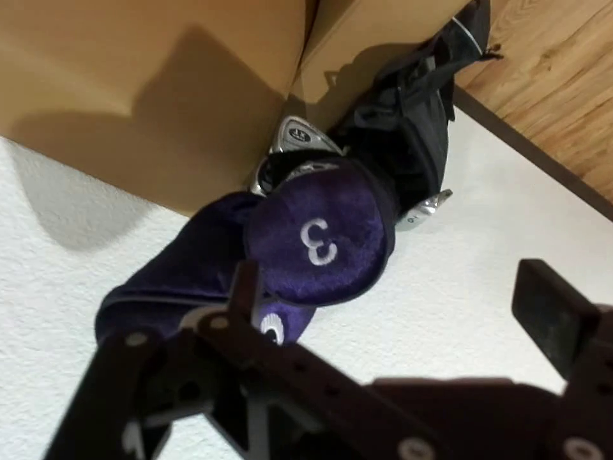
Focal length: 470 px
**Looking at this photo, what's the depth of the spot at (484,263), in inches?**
~40.6 in.

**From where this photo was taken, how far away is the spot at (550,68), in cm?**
~129.1 cm.

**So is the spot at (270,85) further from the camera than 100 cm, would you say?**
No.

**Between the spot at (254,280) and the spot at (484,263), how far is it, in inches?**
~38.6 in.

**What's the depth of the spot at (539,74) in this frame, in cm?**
~131.3 cm.

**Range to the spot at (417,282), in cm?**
~86.7 cm.

